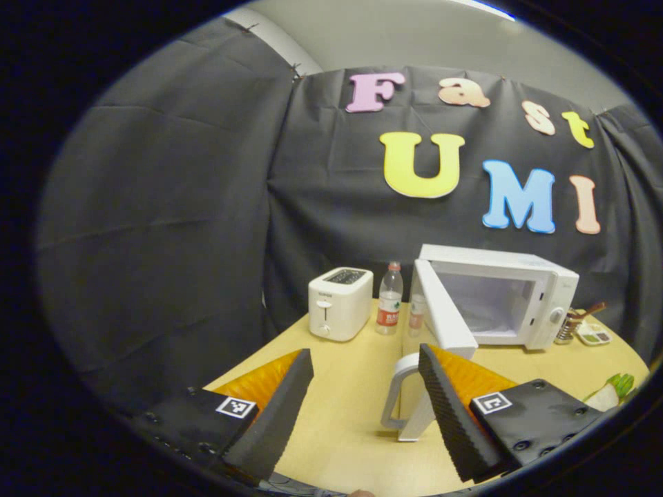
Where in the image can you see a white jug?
(405, 404)

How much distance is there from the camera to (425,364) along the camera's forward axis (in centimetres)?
11.8

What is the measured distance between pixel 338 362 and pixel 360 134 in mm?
964

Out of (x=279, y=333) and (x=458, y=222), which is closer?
(x=458, y=222)

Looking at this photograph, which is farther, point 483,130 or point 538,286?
point 483,130

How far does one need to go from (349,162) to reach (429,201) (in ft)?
1.247

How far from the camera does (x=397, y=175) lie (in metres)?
0.802

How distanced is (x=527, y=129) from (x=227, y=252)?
1469mm

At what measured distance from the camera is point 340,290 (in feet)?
1.747

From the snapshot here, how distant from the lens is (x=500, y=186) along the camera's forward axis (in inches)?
26.50

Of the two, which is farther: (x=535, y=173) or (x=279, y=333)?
(x=279, y=333)

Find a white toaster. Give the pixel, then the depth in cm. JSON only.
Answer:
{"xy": [340, 302], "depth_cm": 53.0}

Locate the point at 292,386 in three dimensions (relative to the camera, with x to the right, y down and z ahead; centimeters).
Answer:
(-2.4, 8.4, 9.7)

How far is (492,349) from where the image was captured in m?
0.427

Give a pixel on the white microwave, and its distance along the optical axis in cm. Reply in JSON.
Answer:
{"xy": [529, 290], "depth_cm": 38.6}

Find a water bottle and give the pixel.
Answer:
(390, 299)

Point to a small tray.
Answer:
[592, 335]

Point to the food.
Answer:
[608, 395]

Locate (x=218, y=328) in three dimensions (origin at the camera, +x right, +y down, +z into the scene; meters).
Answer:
(-0.455, 0.345, 0.737)

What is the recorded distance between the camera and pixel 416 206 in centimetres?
79.9

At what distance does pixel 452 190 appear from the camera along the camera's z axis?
0.743m

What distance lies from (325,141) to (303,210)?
37.5 cm

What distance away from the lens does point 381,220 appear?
0.851 meters
